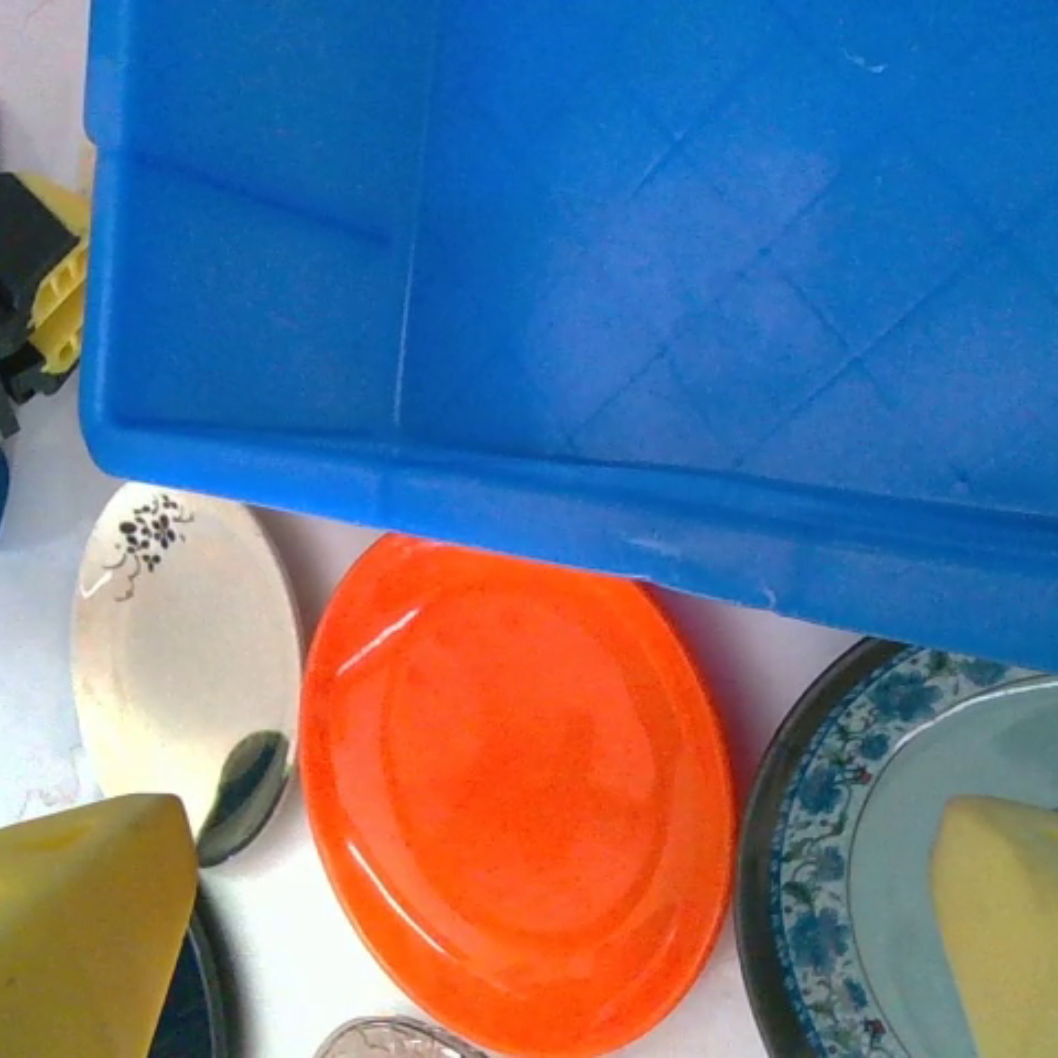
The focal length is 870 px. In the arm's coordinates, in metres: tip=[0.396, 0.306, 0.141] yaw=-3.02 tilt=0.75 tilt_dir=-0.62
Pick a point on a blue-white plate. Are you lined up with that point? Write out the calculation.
Blue-white plate: at (904, 728)
Spot straight below the gripper: (851, 695)
Gap right in the picture ≈ 0.009 m
Gap up in the picture ≈ -0.007 m
Picture right, in the arm's axes = (cos(yaw), sin(yaw)) = (cos(-3.02), sin(-3.02)) = (-0.993, -0.121)
Picture up, in the arm's axes = (-sin(yaw), cos(yaw)) = (0.121, -0.993)
Move = gap right × picture right + gap up × picture up = 0.009 × (-0.993, -0.121) + (-0.007) × (0.121, -0.993) = (-0.010, 0.006) m
Target = tip + move = (0.396, 0.306) + (-0.010, 0.006) = (0.386, 0.312) m
Distance to move = √((-0.010)² + 0.006²) = 0.012 m
Lined up (within 0.02 m)? 0.012 < 0.02, so yes
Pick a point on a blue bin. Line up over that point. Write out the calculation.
Blue bin: at (823, 309)
Spot straight below the gripper: (851, 695)
Gap right in the picture ≈ -0.009 m
Gap up in the picture ≈ 0.085 m
Picture right, in the arm's axes = (cos(yaw), sin(yaw)) = (cos(-3.02), sin(-3.02)) = (-0.993, -0.121)
Picture up, in the arm's axes = (-sin(yaw), cos(yaw)) = (0.121, -0.993)
Move = gap right × picture right + gap up × picture up = -0.009 × (-0.993, -0.121) + 0.085 × (0.121, -0.993) = (0.019, -0.083) m
Target = tip + move = (0.396, 0.306) + (0.019, -0.083) = (0.415, 0.223) m
Distance to move = √(0.019² + (-0.083)²) = 0.085 m
Lined up before the move (within 0.02 m)? 0.085 ≥ 0.02, so no
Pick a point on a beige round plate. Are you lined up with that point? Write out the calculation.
Beige round plate: at (186, 666)
Spot straight below the gripper: (851, 695)
Gap right in the picture ≈ -0.263 m
Gap up in the picture ≈ -0.019 m (as if seen from straight overhead; perspective puts the point's pixel above the landing spot)
Picture right, in the arm's axes = (cos(yaw), sin(yaw)) = (cos(-3.02), sin(-3.02)) = (-0.993, -0.121)
Picture up, in the arm's axes = (-sin(yaw), cos(yaw)) = (0.121, -0.993)
Move = gap right × picture right + gap up × picture up = -0.263 × (-0.993, -0.121) + (-0.019) × (0.121, -0.993) = (0.259, 0.051) m
Target = tip + move = (0.396, 0.306) + (0.259, 0.051) = (0.655, 0.357) m
Distance to move = √(0.259² + 0.051²) = 0.264 m
Lined up (within 0.02 m)? 0.264 ≥ 0.02, so no
